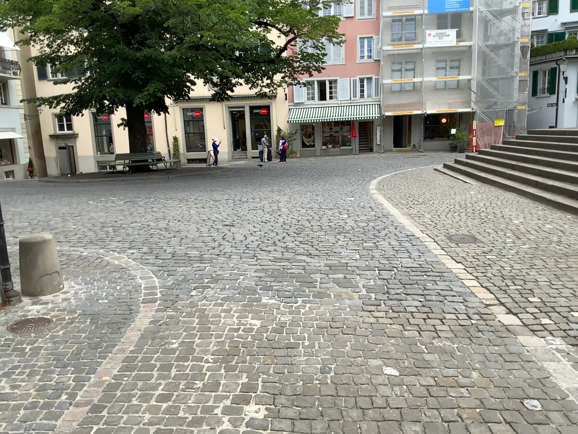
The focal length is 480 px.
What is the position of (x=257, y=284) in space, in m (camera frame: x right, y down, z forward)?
(-0.24, 0.60, 4.29)

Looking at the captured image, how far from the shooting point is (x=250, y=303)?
151 inches

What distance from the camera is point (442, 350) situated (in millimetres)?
3041

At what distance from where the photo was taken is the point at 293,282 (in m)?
4.38

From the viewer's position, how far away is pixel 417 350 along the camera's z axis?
3.05 m

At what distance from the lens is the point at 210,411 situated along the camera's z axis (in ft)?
7.80

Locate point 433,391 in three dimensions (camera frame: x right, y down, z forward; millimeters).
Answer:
(796, 926, 2557)

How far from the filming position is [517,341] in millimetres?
3146

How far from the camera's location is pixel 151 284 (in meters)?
4.24

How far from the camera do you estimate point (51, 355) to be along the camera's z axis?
2934 millimetres

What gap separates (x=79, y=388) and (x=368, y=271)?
2.92m

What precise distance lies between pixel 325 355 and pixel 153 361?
1045 mm

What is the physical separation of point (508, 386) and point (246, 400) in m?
1.42

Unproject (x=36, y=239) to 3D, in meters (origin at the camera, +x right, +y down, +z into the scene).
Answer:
(-2.01, 0.18, 3.89)

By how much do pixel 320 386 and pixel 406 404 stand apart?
460mm

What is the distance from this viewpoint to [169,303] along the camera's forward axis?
150 inches

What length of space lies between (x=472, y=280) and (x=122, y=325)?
9.99ft
